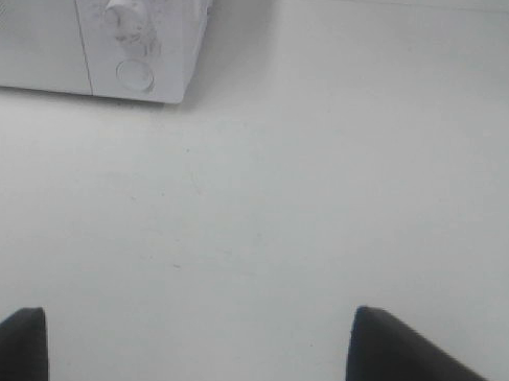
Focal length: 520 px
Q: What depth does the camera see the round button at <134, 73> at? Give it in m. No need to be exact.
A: ~0.50 m
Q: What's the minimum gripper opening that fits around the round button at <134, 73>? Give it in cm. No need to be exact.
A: ~3 cm
